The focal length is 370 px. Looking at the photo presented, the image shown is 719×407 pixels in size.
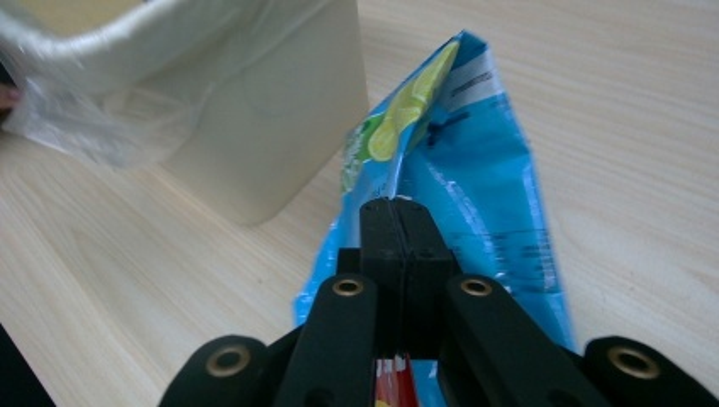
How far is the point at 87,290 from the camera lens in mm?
247

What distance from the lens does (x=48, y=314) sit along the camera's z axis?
24.2 cm

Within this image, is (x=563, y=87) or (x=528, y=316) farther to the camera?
(x=563, y=87)

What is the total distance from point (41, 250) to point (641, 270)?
0.393 meters

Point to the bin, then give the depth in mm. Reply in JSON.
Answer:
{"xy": [255, 128], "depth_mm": 194}

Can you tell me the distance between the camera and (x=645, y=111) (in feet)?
0.803

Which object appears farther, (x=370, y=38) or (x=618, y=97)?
(x=370, y=38)

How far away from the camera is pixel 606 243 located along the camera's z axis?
0.206 meters

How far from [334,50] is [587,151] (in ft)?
0.567

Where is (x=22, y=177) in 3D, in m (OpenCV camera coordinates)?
(-0.286, -0.022, 0.311)

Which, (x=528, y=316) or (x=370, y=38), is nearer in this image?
(x=528, y=316)

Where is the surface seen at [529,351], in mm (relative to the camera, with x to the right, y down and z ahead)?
(25, 22, 54)

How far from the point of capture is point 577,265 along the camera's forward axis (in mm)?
203

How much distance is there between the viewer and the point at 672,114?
0.240m

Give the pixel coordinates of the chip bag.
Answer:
[484, 170]

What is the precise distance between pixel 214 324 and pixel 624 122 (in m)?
0.293

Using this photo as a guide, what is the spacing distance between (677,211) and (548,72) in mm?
129

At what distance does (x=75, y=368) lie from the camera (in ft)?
0.724

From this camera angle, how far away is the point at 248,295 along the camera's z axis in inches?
8.91
